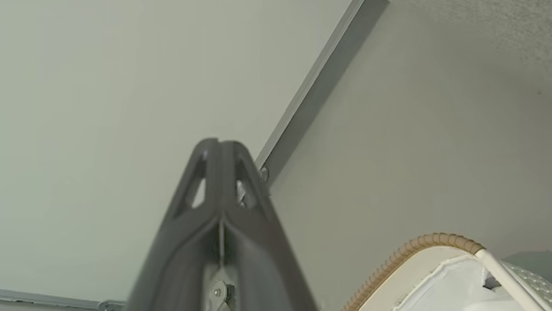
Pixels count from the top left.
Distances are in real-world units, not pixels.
The distance separating the spot at pixel (x=134, y=250) and the spot at pixel (x=416, y=247) is roughly 63.6 cm.
The distance separating the spot at pixel (x=530, y=195) and the spot at pixel (x=21, y=273) is roughly 87.6 cm.
The distance separating the spot at pixel (x=85, y=235) and the spot at pixel (x=286, y=19) is roughly 56.5 cm.
